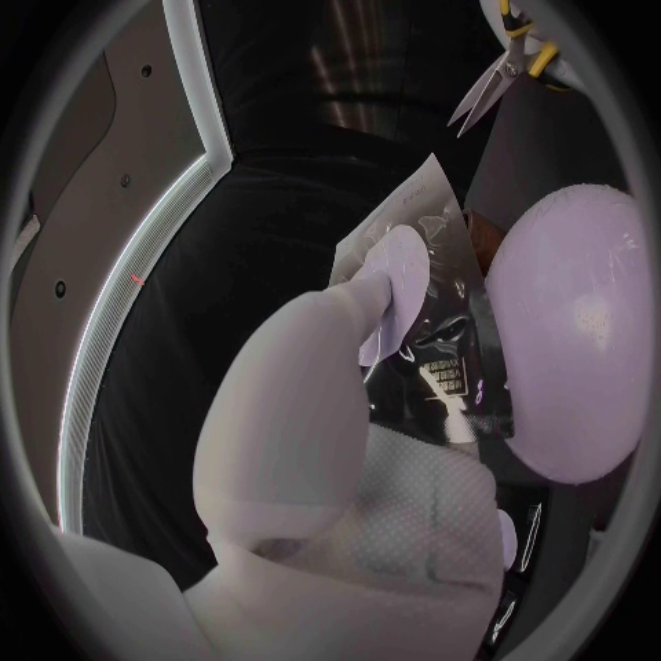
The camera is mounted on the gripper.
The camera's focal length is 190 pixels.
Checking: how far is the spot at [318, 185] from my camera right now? 97.7 centimetres
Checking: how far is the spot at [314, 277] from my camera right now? 76.2 centimetres
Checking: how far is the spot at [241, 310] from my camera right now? 74.0 centimetres
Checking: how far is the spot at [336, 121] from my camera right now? 82.5 centimetres
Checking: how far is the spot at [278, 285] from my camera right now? 76.4 centimetres
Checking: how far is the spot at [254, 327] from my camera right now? 69.9 centimetres
